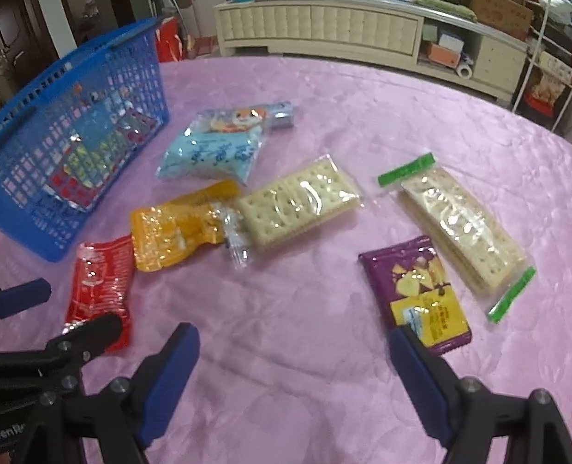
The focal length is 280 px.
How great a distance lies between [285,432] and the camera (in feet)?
0.402

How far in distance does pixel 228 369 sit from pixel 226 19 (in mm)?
1776

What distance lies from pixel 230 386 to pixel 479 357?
0.153m

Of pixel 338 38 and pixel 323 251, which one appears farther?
pixel 338 38

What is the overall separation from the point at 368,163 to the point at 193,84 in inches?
11.39

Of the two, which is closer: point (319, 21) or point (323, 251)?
point (323, 251)

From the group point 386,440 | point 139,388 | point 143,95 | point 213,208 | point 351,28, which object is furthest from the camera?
point 351,28

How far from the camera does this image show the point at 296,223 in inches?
7.14

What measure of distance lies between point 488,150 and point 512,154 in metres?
0.040

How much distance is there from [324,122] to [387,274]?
175 millimetres

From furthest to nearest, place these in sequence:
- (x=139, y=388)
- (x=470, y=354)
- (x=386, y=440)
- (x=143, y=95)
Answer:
(x=143, y=95)
(x=470, y=354)
(x=386, y=440)
(x=139, y=388)

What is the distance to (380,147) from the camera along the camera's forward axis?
0.242 m

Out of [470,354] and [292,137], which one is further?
[292,137]

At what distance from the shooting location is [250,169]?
7.99 inches

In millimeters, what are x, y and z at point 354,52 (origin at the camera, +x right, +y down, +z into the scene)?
(354, -965, 1257)

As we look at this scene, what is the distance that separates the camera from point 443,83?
120.0 centimetres

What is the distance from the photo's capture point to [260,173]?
0.759 ft

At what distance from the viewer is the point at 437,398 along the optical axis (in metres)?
0.063

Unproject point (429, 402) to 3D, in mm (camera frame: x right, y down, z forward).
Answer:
(44, 52, 67)

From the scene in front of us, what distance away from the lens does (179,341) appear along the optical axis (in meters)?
0.092

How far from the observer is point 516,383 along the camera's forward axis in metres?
0.116

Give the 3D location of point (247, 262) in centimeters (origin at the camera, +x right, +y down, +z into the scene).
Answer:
(-2.5, 2.0, 18.3)

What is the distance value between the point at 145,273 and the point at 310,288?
0.118 meters
